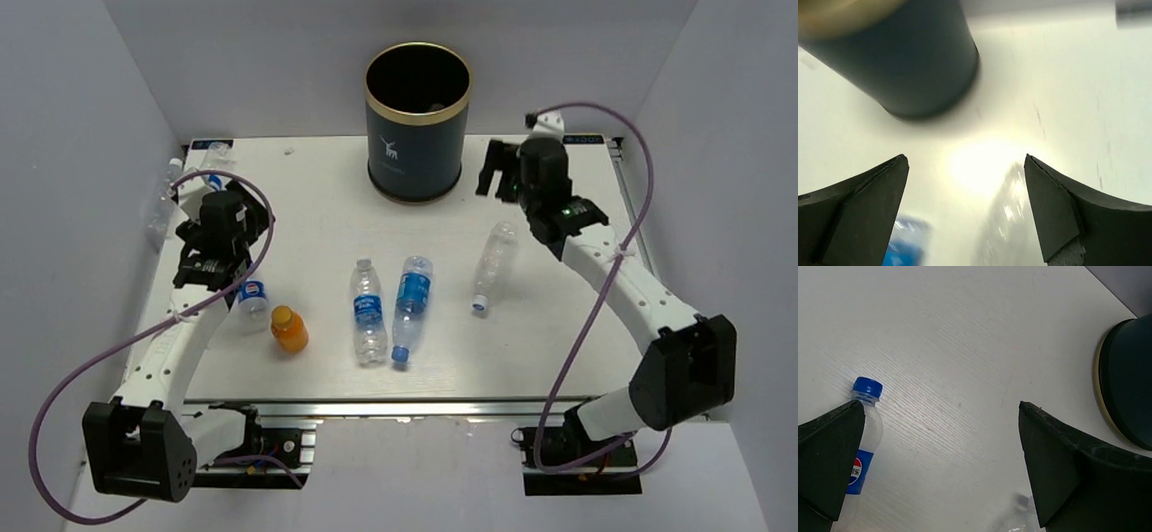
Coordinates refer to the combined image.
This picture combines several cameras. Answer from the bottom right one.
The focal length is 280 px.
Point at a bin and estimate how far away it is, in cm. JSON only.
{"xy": [1148, 387], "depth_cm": 38.4}
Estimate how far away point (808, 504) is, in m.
0.094
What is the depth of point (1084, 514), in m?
0.075
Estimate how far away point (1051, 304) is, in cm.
45.5
